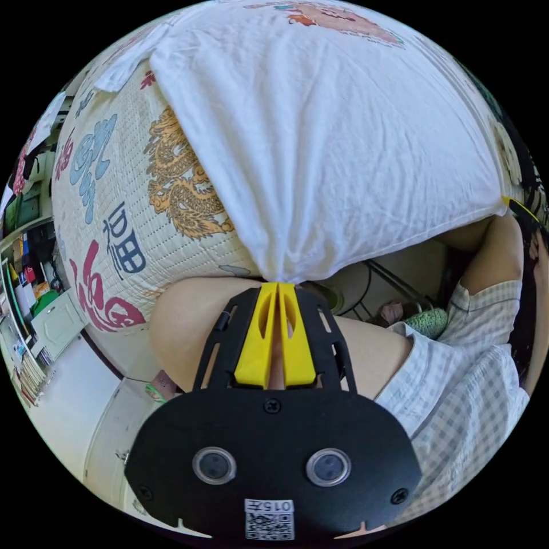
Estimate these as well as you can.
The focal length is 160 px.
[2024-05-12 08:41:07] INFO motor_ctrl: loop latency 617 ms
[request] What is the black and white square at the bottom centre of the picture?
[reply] A QR code label
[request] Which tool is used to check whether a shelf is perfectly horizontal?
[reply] A spirit level
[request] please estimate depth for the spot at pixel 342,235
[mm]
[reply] 161
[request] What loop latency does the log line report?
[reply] The log line reports a loop latency of 617 ms.
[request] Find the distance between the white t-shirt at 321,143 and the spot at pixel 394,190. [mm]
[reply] 94
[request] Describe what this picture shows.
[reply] A fisheye view shows a gripper with yellow fingers holding the edge of a white cloth spread on a patterned bed, with a seated person's bare legs nearby.
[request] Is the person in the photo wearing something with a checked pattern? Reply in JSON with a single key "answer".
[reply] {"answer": "yes"}
